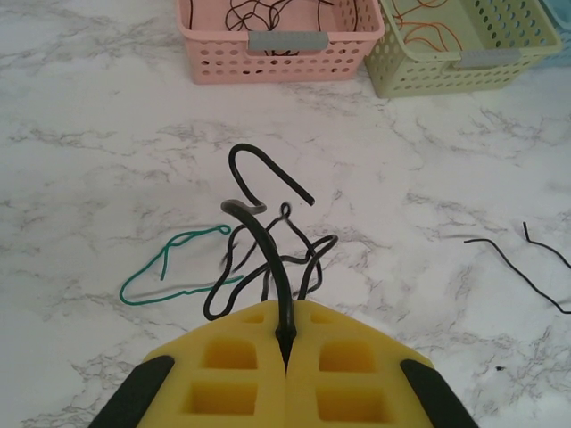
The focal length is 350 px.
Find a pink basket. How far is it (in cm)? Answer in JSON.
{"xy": [223, 57], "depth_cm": 35.4}
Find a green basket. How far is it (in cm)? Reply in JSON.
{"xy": [506, 36], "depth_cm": 46.1}
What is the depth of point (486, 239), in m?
0.376
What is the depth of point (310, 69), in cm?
39.4
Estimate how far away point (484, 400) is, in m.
0.328
